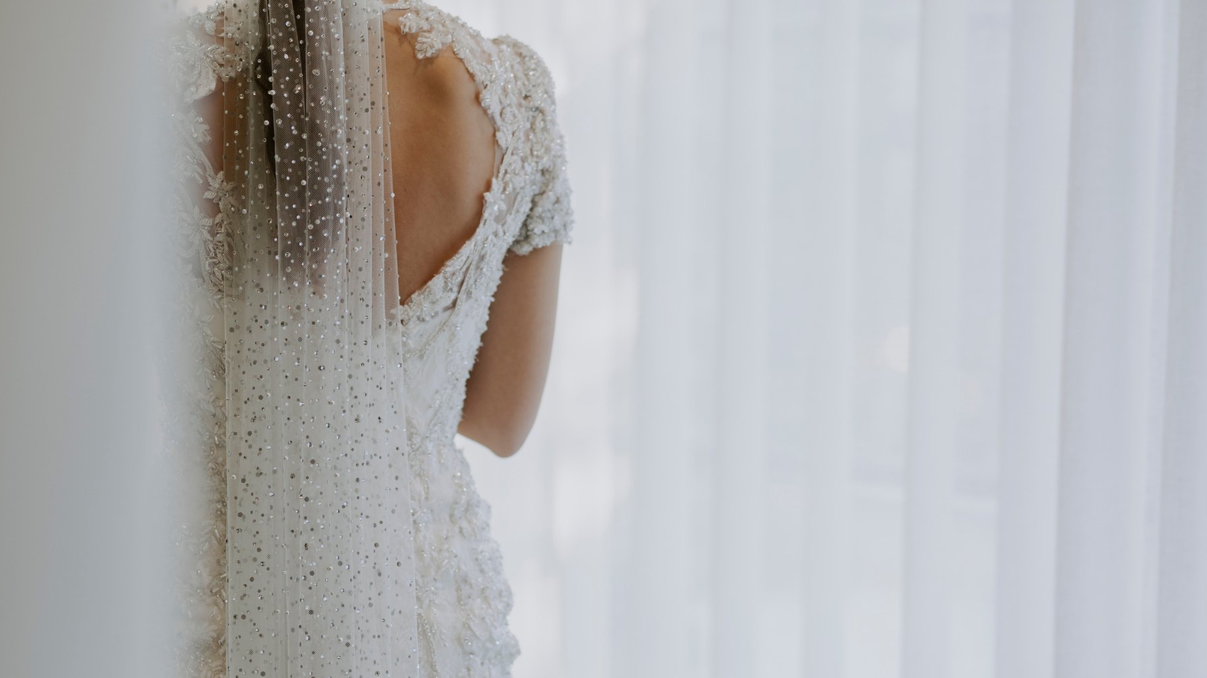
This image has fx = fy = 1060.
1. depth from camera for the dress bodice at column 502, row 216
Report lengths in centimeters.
84.8 cm
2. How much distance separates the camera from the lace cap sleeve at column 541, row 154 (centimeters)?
86.0 cm
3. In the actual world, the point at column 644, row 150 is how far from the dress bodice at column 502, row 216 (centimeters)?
47.9 cm
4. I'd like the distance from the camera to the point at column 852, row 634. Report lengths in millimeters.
1193 mm
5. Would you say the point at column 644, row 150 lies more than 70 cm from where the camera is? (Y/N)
Y
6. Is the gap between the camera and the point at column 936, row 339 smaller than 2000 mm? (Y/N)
Y
